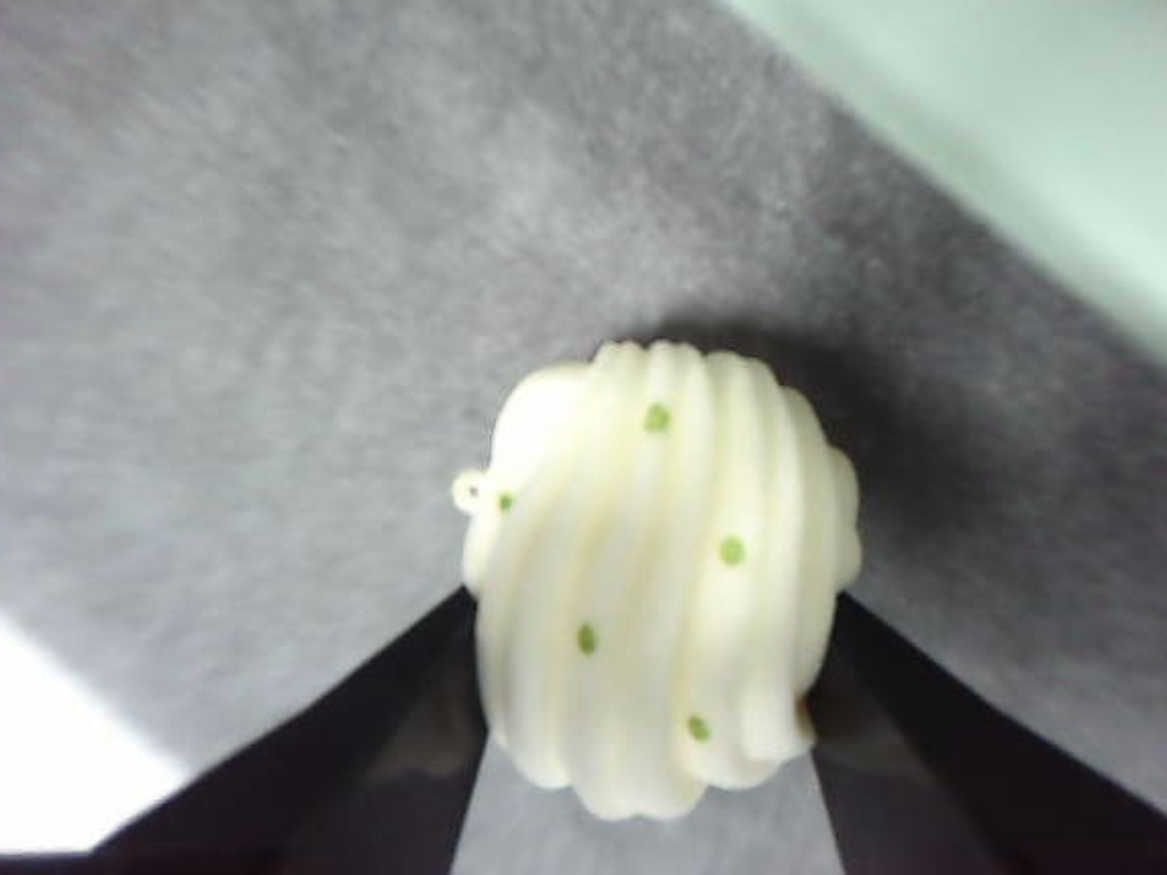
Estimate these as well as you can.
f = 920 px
The real-world width of the shell-shaped pleated bun at (657, 588) is close to 4.3 cm.
From the viewpoint of this photo, the shell-shaped pleated bun at (657, 588) is 9.4 cm away.
